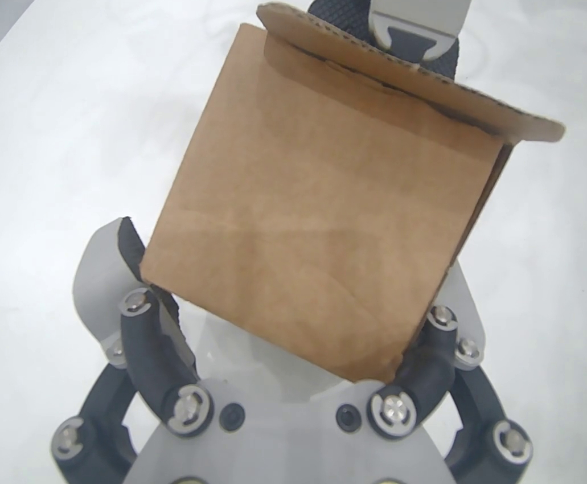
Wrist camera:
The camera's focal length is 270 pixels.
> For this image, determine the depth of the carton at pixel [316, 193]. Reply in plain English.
Somewhere near 7.6 centimeters.
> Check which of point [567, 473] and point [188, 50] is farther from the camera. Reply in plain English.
Point [188, 50] is the farther one.
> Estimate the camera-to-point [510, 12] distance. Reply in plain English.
Depth: 22.5 centimeters.
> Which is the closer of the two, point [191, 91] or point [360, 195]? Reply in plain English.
Point [360, 195] is nearer.
